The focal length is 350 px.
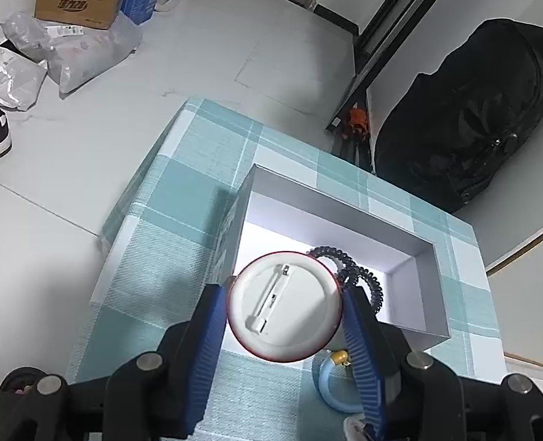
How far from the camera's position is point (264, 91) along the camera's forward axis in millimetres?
1230

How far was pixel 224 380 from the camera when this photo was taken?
0.209m

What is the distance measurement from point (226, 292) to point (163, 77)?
1093mm

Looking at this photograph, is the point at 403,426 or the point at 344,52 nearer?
the point at 403,426

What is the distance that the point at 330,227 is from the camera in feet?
0.950

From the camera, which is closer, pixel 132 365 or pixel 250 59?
pixel 132 365

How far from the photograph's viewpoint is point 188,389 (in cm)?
6.9

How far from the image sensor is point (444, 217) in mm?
451

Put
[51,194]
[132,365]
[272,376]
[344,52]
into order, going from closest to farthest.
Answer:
[132,365], [272,376], [51,194], [344,52]

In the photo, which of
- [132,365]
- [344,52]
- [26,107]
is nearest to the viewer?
[132,365]

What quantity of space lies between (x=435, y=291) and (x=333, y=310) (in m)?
0.194

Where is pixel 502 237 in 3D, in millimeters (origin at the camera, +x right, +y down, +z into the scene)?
(399, 32, 501)

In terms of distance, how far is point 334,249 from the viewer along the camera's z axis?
30.5 centimetres

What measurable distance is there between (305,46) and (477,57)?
134.4 cm

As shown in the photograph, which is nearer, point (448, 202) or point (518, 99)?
point (518, 99)

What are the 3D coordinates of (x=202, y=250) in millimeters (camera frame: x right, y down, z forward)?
(-53, 23, 259)

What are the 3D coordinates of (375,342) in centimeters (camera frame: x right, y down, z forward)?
(2.7, 3.2, 8.3)

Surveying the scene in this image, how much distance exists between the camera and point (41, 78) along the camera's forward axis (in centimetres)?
75.5

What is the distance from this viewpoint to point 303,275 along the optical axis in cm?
12.2

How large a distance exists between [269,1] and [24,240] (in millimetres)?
2025

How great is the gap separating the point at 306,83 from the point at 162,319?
1.383 meters

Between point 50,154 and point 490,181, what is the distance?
0.958 meters

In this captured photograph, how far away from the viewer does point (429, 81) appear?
0.620m
